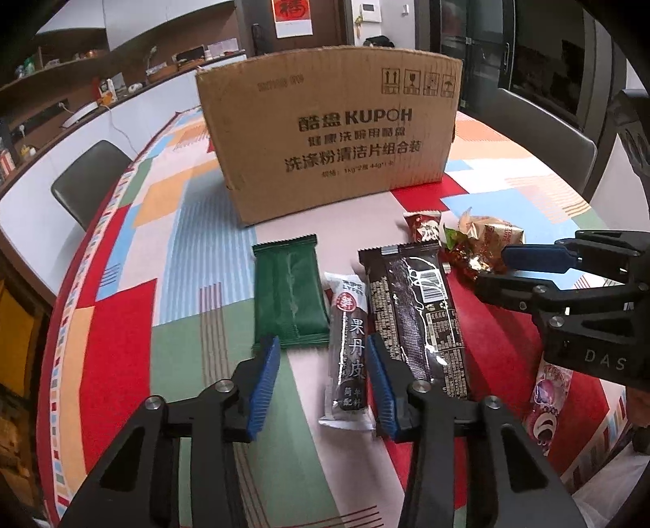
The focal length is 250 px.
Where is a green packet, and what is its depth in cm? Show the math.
Location: (289, 303)
Edge pixels: (254, 294), (322, 289)
Size in pixels = √((322 − 254)² + (294 − 289)²) = 68 px
True size ≈ 4.9 cm
Depth = focal length × true size ÷ size in pixels = 250 × 4.9 ÷ 68 = 18.0 cm
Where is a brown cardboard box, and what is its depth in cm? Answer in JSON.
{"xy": [308, 129], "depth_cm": 17.1}
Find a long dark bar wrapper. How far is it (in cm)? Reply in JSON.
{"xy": [411, 305], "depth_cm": 14.6}
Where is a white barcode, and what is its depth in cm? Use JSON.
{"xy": [432, 286], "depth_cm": 15.0}
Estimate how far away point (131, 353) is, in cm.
15.7
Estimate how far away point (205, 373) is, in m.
0.148
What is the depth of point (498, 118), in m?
0.456
